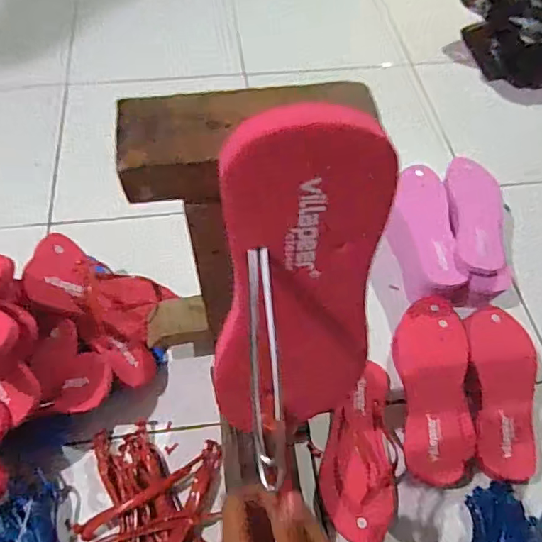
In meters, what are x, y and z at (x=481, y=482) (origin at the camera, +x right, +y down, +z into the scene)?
(0.280, 0.281, 0.674)

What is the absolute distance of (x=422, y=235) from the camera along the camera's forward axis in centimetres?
77.8

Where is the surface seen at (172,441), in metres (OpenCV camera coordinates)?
(-0.138, 0.238, 0.705)

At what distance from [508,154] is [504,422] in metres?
0.79

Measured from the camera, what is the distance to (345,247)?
0.803 feet

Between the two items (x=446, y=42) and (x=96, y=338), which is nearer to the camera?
(x=96, y=338)

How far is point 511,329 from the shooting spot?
74.4cm

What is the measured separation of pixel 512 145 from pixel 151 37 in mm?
952

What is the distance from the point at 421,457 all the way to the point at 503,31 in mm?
987

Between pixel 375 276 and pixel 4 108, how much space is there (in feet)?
4.00

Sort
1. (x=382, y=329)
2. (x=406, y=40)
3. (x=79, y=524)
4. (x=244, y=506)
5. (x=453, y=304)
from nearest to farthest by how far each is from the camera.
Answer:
1. (x=244, y=506)
2. (x=79, y=524)
3. (x=453, y=304)
4. (x=382, y=329)
5. (x=406, y=40)

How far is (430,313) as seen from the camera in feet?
2.49

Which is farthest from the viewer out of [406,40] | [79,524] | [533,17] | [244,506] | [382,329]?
[406,40]

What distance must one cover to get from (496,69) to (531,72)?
0.08m

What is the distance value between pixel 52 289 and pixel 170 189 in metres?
0.47

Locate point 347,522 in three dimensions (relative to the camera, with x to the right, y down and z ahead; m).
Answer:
(0.096, 0.317, 0.637)

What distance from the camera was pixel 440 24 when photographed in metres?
1.20

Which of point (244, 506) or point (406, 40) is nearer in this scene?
point (244, 506)

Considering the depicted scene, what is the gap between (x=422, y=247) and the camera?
2.537 feet

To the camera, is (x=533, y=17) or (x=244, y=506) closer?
(x=244, y=506)

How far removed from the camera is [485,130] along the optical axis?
124.3cm

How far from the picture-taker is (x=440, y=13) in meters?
1.19

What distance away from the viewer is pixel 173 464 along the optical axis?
2.242ft
